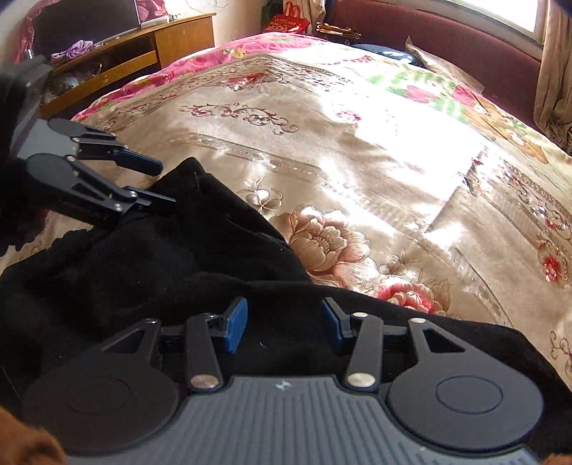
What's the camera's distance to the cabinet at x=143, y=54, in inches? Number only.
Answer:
35.8
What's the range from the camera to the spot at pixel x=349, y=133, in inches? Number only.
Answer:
14.8
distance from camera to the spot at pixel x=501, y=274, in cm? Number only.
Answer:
23.1
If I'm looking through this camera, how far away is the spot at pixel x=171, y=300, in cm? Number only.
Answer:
17.7
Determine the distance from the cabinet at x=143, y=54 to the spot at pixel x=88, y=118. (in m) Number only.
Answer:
0.732
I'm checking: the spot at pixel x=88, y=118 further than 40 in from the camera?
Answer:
Nope
